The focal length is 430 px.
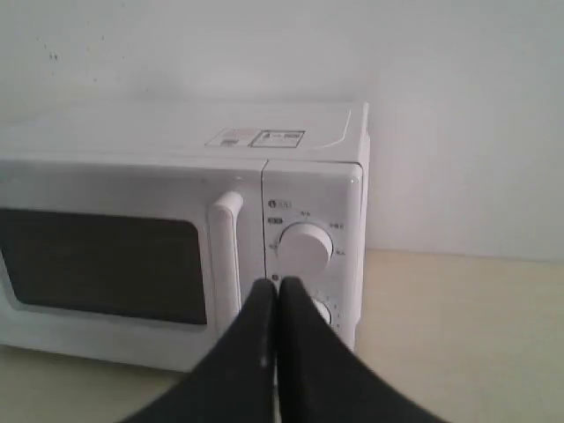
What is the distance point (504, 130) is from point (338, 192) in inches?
14.66

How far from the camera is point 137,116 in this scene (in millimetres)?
570

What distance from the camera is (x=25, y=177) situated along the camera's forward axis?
410 millimetres

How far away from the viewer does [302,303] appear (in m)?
0.099

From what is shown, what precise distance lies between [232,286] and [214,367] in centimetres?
30.1

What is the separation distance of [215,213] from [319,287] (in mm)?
116

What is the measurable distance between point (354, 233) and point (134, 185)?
0.644 feet

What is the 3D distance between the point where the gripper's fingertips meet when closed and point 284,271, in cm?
26.5

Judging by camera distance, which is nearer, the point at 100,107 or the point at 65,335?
the point at 65,335

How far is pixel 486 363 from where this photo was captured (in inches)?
18.75

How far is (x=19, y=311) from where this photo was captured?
49.4 cm

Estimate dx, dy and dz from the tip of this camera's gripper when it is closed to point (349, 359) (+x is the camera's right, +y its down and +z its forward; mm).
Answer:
(13, -3, -42)

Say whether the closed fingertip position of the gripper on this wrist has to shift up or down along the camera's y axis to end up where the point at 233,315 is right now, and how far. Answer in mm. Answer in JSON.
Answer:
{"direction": "down", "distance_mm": 75}

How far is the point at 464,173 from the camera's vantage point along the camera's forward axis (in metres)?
0.632

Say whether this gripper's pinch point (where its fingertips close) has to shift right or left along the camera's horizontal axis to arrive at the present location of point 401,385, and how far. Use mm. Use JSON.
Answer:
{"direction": "right", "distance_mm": 125}

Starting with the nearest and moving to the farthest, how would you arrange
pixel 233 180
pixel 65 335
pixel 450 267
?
1. pixel 233 180
2. pixel 65 335
3. pixel 450 267

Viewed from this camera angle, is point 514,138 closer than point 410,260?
Yes

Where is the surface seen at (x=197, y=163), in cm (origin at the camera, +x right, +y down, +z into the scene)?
(-7.1, -2.6, 37.3)

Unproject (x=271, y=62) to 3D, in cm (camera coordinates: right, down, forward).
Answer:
(-1.3, -19.2, 63.2)

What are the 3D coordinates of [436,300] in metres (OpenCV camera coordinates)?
(0.208, 0.141, 0.583)

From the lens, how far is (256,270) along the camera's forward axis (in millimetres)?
391

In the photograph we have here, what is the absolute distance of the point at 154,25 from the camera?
2.137 feet

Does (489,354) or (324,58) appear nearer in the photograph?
(489,354)

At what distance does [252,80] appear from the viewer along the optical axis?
0.649 metres

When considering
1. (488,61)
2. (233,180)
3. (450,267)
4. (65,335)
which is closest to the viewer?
(233,180)

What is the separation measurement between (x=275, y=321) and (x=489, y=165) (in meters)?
0.606

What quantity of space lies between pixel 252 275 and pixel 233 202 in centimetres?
8.1
